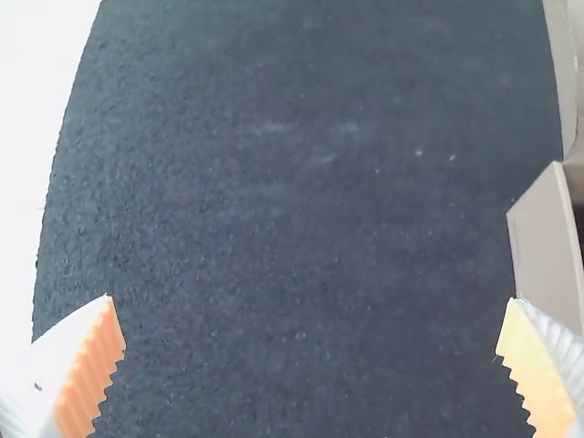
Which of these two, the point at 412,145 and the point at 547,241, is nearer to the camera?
the point at 547,241

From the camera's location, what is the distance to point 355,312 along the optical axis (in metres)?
0.319

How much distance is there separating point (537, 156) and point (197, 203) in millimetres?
263

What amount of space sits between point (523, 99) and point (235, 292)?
0.281 meters

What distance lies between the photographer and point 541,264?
0.289 meters

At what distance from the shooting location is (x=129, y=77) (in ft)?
1.248

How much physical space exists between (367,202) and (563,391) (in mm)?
263

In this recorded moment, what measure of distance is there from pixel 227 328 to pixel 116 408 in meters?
0.097

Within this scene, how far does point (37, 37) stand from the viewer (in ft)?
1.330

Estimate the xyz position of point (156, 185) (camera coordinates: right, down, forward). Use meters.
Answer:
(-0.114, -0.030, 0.346)

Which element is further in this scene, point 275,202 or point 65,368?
point 275,202

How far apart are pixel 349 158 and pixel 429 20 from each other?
16.8 centimetres

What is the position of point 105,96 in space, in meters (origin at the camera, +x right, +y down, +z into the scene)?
(-0.175, -0.110, 0.374)

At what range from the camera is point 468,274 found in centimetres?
32.9

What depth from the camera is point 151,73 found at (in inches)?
15.02

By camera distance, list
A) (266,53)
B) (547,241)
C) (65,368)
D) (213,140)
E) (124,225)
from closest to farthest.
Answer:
(65,368), (547,241), (124,225), (213,140), (266,53)

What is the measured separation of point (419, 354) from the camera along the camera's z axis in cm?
31.0

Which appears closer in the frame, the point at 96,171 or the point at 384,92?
the point at 96,171

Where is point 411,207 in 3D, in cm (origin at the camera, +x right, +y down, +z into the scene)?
(6.7, -1.4, 34.5)

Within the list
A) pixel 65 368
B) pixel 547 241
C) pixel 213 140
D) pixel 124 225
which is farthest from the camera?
pixel 213 140

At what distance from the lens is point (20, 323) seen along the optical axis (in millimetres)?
307

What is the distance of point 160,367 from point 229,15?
0.977 ft

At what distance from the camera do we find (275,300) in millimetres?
321
